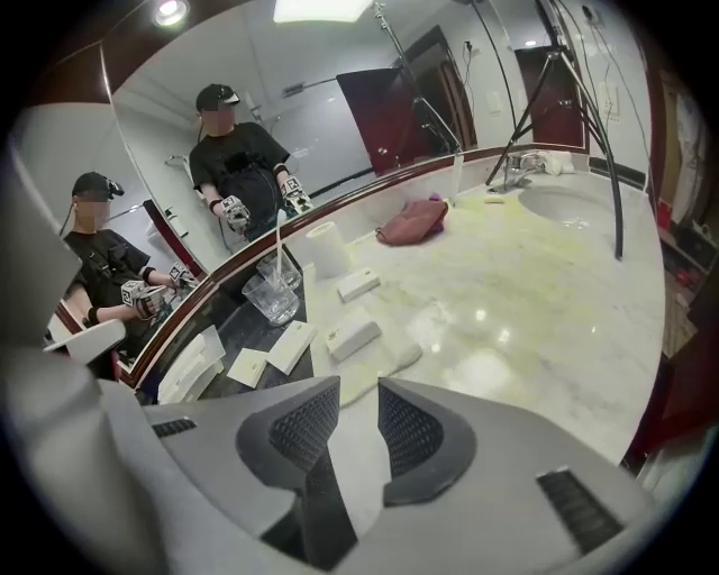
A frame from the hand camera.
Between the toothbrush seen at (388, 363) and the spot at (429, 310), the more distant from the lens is the spot at (429, 310).
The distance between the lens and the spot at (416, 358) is 178 millimeters.
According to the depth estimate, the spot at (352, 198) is 410 millimeters from the camera.
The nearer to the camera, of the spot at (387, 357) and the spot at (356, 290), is the spot at (387, 357).
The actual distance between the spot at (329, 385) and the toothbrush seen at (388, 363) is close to 119 millimeters.
